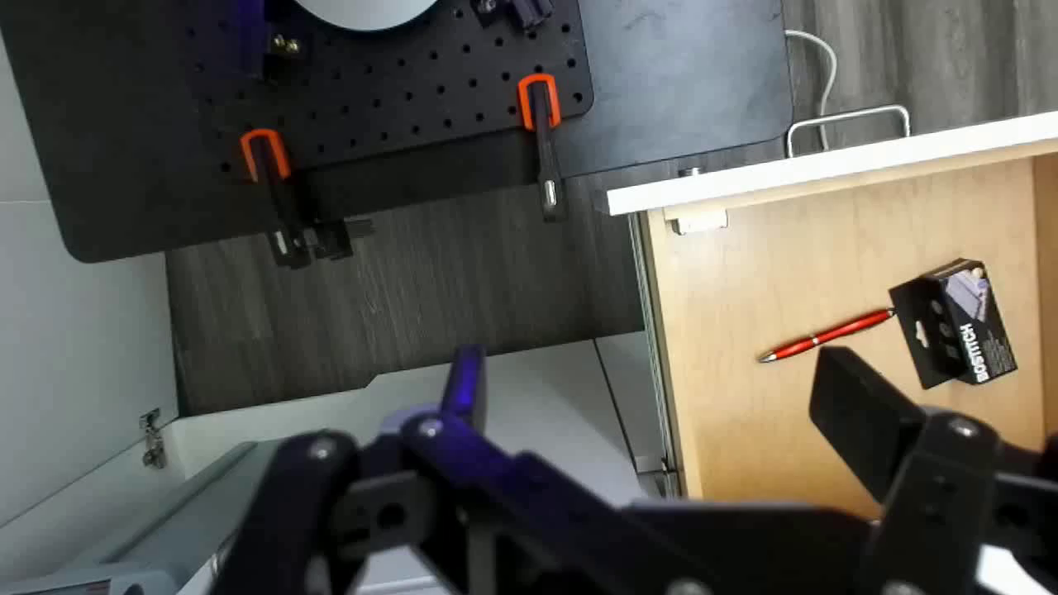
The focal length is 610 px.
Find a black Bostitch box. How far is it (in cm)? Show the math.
Pixel: (960, 327)
Opposite edges: (931, 271), (976, 385)
Apparent size = sqrt((976 - 931)^2 + (385 - 271)^2) = 123 px
True size ≈ 11.2 cm
Distance from the camera = focal length * true size / apparent size = 610 * 11.2 / 123 = 55.5 cm
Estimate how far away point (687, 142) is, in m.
0.481
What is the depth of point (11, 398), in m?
0.864
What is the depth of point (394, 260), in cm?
127.9
